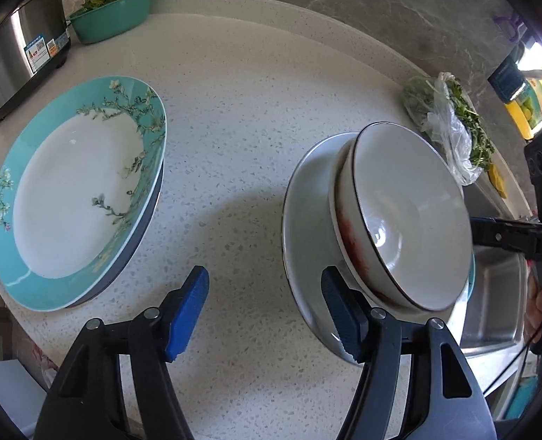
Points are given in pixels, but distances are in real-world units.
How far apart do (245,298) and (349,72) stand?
0.343m

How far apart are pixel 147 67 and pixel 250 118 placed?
6.62 inches

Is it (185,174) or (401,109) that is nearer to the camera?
(185,174)

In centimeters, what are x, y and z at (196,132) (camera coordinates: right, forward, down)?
(-6.3, 16.5, -7.5)

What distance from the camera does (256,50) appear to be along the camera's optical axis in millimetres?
233

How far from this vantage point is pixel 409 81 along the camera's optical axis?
0.252 meters

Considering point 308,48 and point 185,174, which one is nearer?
point 185,174

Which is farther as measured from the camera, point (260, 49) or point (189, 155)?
point (260, 49)

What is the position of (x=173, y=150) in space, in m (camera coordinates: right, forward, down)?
(-0.078, 0.154, -0.056)

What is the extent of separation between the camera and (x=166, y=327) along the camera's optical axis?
6.3 cm

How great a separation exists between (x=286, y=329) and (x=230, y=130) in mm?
163

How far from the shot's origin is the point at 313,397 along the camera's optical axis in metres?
0.117

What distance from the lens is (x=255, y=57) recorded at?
0.225 metres

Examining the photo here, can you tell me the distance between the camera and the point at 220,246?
0.140m

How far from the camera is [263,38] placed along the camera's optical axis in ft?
0.829

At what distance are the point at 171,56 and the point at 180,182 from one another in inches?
8.20

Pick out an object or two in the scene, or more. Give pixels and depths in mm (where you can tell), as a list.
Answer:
- plain white plate (306,207)
- red-splashed bowl (352,243)
- teal floral plate (79,186)
- steel cooker (20,43)
- speckled white counter (237,106): 185 mm

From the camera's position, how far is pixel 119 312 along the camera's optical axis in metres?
0.109
